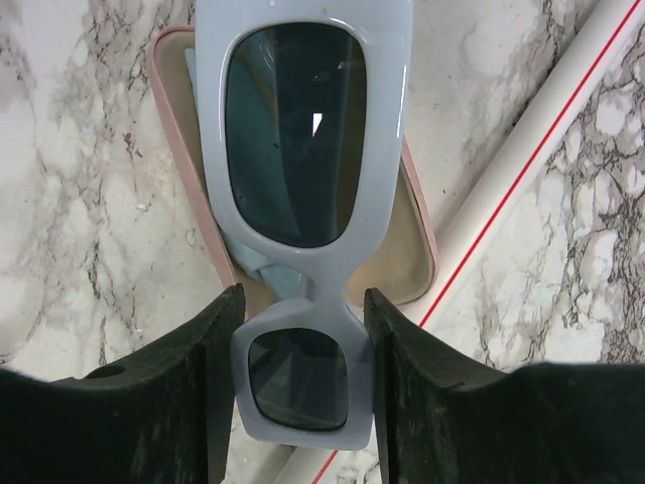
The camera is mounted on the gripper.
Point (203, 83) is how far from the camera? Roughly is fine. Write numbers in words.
Eighty-five millimetres.
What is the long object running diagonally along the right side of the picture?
A white tube with a red stripe
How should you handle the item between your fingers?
Grip the frame gently and avoid scratching the lenses
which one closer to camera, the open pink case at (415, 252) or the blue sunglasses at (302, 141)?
The blue sunglasses.
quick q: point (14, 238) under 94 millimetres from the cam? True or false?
False.
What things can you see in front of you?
Sunglasses, an open case, a cloth, and a white tube with a red line
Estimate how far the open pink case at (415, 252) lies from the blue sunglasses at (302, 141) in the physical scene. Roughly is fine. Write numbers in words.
One hundred fifteen millimetres.
